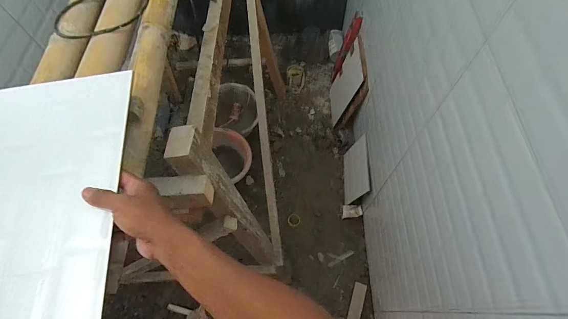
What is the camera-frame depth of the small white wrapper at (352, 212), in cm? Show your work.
Edges: (341, 213), (362, 211)
Actual size across the line of sight ~ 9.4 cm
Size in pixels = sqrt((362 - 341)**2 + (213 - 211)**2) = 21 px
Focal length ~ 300 px
Depth = focal length * actual size / size in pixels = 300 * 9.4 / 21 = 134.3 cm
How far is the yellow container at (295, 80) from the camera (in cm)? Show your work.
Edges: (296, 64), (296, 93)
Actual size across the line of sight ~ 16.5 cm
Size in pixels = 93 - 64 = 29 px
Depth = focal length * actual size / size in pixels = 300 * 16.5 / 29 = 170.7 cm
